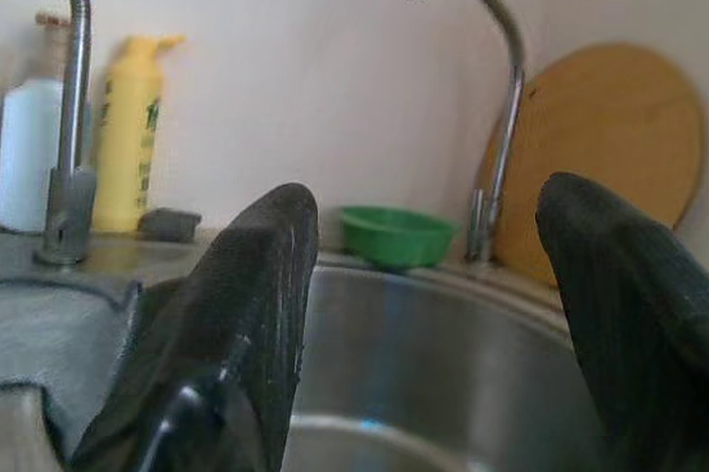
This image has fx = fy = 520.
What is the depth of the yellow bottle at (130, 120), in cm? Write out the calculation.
Actual size: about 19.7 cm
Opposite edges: (105, 232), (149, 36)
Size in pixels = sqrt((149 - 105)^2 + (232 - 36)^2) = 201 px
Depth = focal length * actual size / size in pixels = 520 * 19.7 / 201 = 51.0 cm
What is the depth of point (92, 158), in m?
0.496
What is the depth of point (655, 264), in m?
0.066
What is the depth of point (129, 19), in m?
0.535
